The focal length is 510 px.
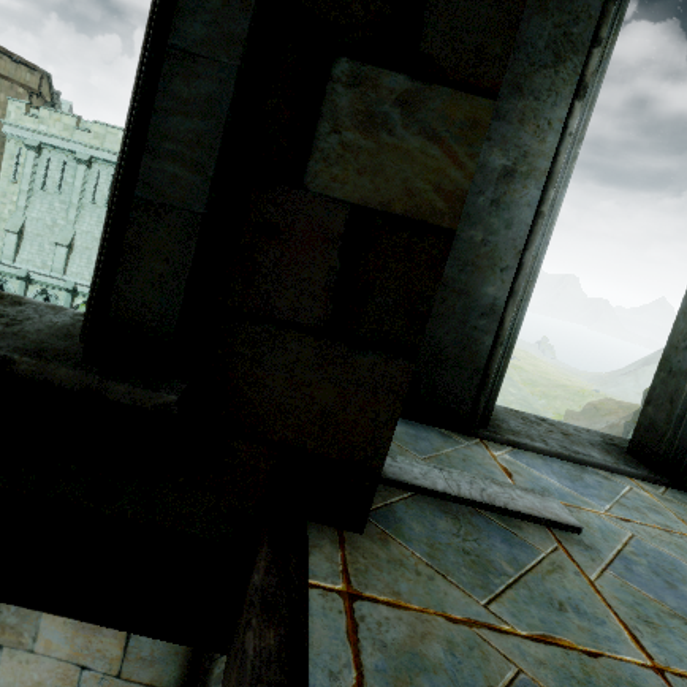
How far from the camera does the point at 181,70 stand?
1.37m

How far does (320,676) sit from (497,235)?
90.3 inches

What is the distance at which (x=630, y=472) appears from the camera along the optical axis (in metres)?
3.31

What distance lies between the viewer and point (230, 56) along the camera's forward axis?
1375 mm

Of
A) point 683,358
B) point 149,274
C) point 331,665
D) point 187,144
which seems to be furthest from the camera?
point 683,358

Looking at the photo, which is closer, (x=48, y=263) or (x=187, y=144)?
(x=187, y=144)

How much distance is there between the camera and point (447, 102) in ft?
4.91

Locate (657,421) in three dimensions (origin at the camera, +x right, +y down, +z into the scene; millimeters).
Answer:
(1974, 463, 3459)

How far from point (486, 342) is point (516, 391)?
83553mm

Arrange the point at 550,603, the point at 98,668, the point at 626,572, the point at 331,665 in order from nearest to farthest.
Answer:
the point at 331,665
the point at 550,603
the point at 626,572
the point at 98,668

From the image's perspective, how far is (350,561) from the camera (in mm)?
1695

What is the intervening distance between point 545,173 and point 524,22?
2.62 feet

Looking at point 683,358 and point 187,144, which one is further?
point 683,358

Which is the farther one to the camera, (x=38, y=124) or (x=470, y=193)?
(x=38, y=124)

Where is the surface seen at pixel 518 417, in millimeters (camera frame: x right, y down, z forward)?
(1207, 484, 3746)

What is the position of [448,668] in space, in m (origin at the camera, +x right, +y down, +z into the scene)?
(0.26, 0.81, 1.42)

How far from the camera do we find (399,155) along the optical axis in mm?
1528

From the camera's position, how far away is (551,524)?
92.2 inches

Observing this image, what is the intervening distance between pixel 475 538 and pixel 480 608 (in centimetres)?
39

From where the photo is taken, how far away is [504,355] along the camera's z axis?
313 centimetres

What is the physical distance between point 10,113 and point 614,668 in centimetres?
3975

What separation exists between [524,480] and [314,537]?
1.43 metres

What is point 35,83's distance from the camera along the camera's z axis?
38381mm
